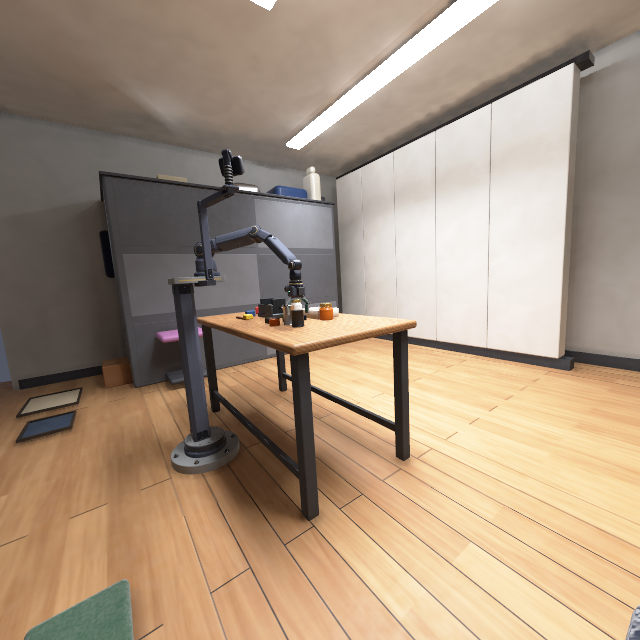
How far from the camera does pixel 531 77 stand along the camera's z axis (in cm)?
276.5

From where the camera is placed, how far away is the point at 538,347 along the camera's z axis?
2750 millimetres

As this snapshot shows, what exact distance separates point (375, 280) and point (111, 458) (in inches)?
141.56

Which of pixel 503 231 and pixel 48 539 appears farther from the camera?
pixel 503 231

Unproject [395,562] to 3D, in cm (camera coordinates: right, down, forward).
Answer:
(24.9, 80.1, 96.2)

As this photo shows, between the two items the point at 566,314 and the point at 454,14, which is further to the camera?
the point at 566,314

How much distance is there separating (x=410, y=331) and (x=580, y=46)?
299.9 cm

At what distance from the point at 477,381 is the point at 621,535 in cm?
152.5

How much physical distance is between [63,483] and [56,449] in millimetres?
468

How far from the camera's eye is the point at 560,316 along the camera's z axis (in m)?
2.589

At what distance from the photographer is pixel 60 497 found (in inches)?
53.81

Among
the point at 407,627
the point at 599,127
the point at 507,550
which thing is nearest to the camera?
the point at 407,627

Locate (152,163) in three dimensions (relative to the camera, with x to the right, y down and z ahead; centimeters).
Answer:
(-204.1, -190.7, 354.8)

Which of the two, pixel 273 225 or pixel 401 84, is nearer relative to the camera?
pixel 401 84

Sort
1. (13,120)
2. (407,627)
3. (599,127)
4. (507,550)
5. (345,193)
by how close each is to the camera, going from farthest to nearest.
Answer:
(345,193) > (13,120) > (599,127) > (507,550) > (407,627)

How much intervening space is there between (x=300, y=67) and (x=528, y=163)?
7.142 feet

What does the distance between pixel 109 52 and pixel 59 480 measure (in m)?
2.925

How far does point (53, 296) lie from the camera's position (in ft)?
10.218

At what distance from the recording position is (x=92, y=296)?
10.850ft

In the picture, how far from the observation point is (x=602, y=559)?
0.931 meters

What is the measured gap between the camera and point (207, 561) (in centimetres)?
100.5

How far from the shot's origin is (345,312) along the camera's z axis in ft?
16.245

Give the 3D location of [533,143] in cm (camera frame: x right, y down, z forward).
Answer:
(189.4, -156.6, 258.3)
